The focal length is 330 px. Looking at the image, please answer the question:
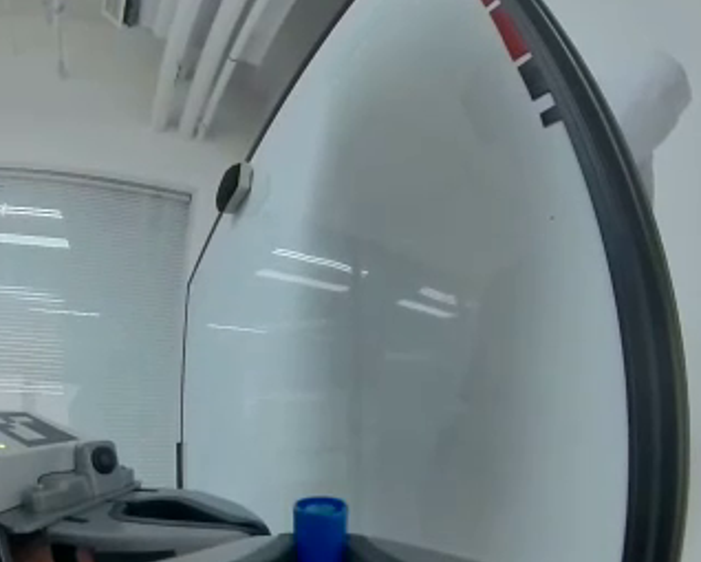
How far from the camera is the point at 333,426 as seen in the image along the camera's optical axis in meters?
0.25

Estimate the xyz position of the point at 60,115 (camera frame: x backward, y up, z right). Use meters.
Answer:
(-1.447, 1.015, -1.518)

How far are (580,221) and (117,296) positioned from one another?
67.80 inches

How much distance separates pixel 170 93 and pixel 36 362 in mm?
1471

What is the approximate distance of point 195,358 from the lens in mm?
861

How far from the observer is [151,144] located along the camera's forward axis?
1.69 meters

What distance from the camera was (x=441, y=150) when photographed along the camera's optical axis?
0.21m

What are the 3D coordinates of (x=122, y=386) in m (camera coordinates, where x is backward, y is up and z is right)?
(-1.263, -0.436, -1.045)

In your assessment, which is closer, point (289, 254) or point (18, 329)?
point (289, 254)

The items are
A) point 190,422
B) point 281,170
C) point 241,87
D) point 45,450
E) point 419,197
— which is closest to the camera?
point 45,450

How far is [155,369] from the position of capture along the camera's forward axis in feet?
4.49

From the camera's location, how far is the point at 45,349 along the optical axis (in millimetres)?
1126

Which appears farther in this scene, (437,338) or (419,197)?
(419,197)

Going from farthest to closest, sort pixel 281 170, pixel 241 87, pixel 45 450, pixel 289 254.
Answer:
pixel 241 87
pixel 281 170
pixel 289 254
pixel 45 450

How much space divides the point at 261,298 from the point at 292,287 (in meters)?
0.10

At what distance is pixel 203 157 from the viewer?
6.014 ft

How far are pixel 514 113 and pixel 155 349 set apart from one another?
5.363 feet

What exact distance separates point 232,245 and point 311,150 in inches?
12.79

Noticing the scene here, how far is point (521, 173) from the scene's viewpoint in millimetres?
160

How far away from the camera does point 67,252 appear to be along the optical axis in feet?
4.27

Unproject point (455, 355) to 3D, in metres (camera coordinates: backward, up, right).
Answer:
(-0.170, -0.038, 0.056)

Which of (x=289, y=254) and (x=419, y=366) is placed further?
(x=289, y=254)

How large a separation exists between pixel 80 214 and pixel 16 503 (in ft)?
5.84
